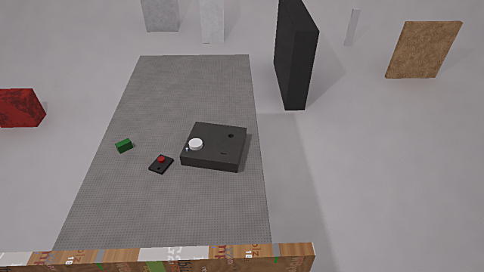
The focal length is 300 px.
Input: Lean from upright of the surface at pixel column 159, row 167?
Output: 86°
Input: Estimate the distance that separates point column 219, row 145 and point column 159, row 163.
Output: 21.7 cm
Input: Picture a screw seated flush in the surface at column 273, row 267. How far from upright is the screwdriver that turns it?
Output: 90°
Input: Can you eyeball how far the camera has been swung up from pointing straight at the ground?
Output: 48°
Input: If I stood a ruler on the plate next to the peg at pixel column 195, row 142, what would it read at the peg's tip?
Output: 1.5 cm
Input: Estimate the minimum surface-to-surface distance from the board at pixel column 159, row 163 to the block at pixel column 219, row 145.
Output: 3.2 cm
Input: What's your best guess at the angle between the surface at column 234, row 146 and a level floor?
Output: 0°
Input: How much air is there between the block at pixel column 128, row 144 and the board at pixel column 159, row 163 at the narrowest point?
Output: 11.9 cm
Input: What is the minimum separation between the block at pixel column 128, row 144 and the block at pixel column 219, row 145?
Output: 20.3 cm
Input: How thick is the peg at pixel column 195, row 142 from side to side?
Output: 4.7 cm
